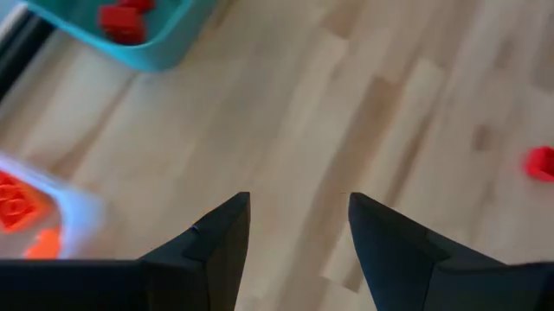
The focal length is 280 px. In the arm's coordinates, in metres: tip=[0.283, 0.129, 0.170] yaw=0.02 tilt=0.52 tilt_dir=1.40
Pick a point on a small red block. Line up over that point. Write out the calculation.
Small red block: at (539, 162)
Where the gripper would land: (271, 204)
Error right in the picture ≈ 0.302 m
Error up in the picture ≈ 0.046 m
Picture right, in the arm's axes = (cos(yaw), sin(yaw)) = (cos(0.02), sin(0.02)) = (1.000, 0.020)
Picture up, in the arm's axes = (-sin(yaw), cos(yaw)) = (-0.020, 1.000)
Move = error right · picture right + error up · picture up = 0.302 · (1.000, 0.020) + 0.046 · (-0.020, 1.000) = (0.301, 0.052) m
New position = tip + move = (0.283, 0.129) + (0.301, 0.052) = (0.584, 0.181) m
Distance to move = √(0.301² + 0.052²) = 0.305 m
Lined up already (within 0.02 m)? 0.305 ≥ 0.02, so no
